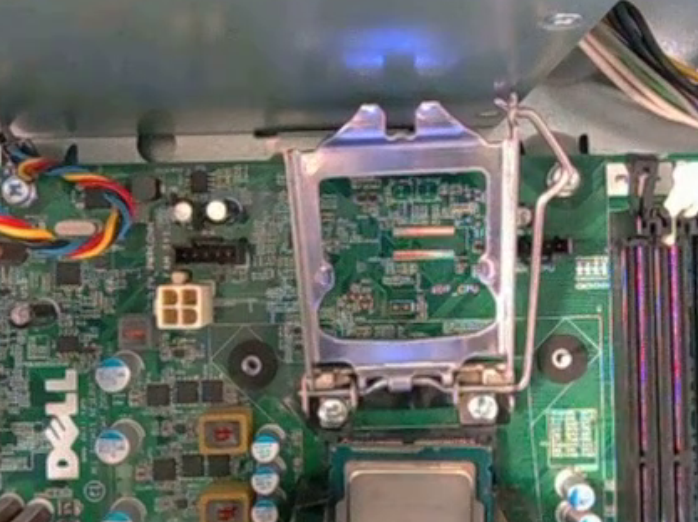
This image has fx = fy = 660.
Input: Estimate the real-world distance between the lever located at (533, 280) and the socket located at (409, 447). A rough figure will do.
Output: 5 cm
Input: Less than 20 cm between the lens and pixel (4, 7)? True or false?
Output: True
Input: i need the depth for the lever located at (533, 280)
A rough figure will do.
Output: 15 cm
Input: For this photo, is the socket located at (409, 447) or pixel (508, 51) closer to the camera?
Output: Pixel (508, 51)
